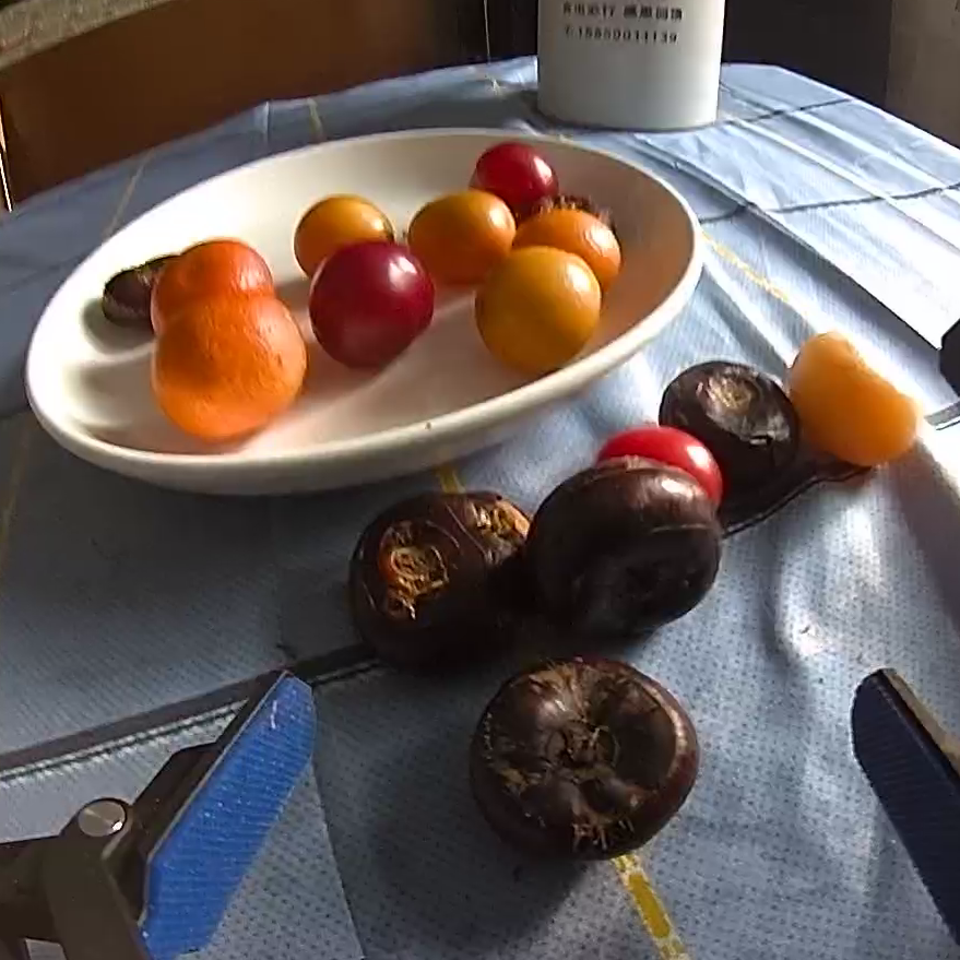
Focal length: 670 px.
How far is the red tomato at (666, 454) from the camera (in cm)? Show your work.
Real span ≈ 2.8 cm
Edge pixels: (614, 435), (721, 476)
Span in the image = √((721 - 614)² + (476 - 435)²) = 115 px
Distance from the camera = focal length × real span / span in the image = 670 × 2.8 / 115 = 16.3 cm
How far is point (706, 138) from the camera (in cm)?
42.4
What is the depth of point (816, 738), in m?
0.134
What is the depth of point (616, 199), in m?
0.269
